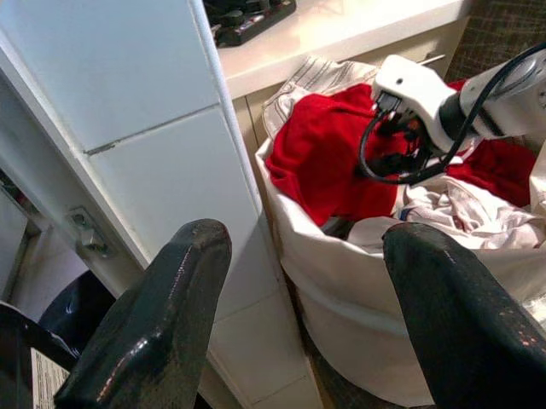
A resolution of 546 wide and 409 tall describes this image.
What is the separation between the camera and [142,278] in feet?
0.228

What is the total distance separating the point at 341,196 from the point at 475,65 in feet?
1.239

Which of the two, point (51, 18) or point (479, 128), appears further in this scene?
point (479, 128)

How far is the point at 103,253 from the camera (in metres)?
0.357

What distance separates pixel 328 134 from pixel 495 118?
0.182m

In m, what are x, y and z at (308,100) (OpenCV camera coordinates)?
(0.041, -0.134, 0.444)

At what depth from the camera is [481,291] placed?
64mm

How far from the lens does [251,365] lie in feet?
2.067

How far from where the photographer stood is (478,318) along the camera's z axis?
0.061 m

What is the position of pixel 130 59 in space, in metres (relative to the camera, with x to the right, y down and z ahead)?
(-0.114, -0.113, 0.267)

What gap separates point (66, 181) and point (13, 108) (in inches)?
2.74

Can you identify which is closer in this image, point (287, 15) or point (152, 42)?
point (152, 42)

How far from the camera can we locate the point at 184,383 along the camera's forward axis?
6.9cm

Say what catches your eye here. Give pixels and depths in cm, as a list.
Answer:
- red garment (324, 161): 42.4 cm
- bag (340, 290): 38.8 cm

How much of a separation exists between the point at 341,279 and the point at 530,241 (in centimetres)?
17.6

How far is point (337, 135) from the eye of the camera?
42.7cm

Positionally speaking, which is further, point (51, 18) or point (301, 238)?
point (301, 238)

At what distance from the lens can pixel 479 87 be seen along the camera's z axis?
0.958ft
